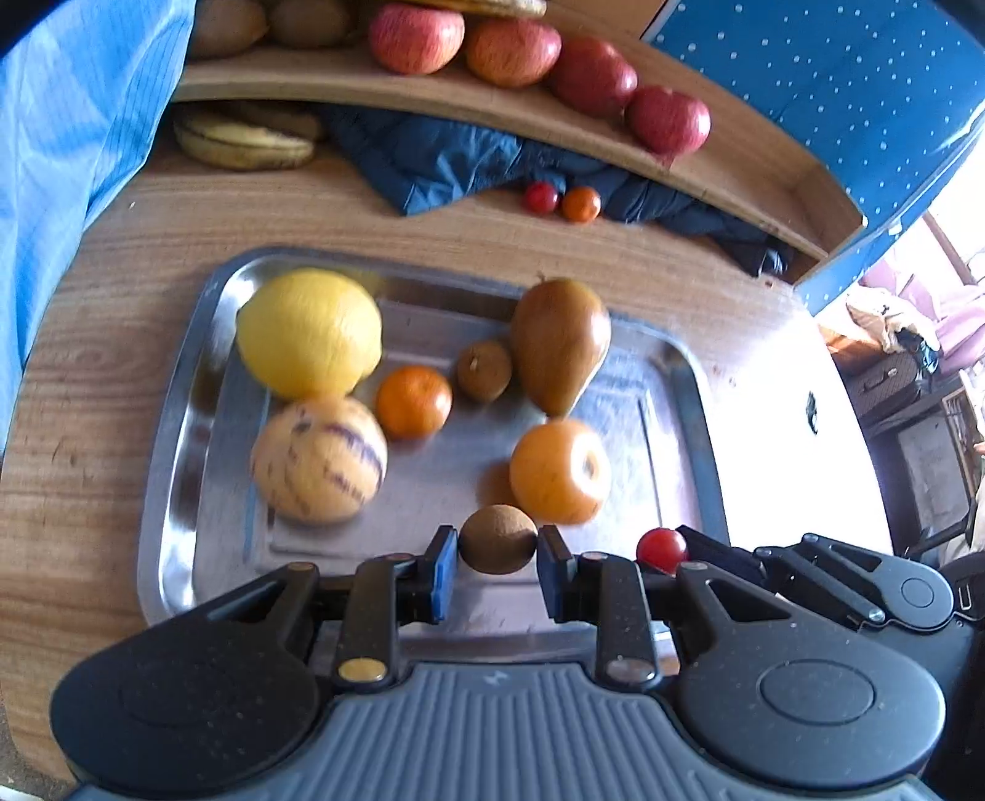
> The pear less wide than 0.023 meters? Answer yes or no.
No.
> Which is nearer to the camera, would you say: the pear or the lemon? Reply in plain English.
From the camera's viewpoint, the closer of the pear and the lemon is the lemon.
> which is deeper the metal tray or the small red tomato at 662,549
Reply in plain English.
Given the metal tray and the small red tomato at 662,549, the farther one from the lens is the small red tomato.
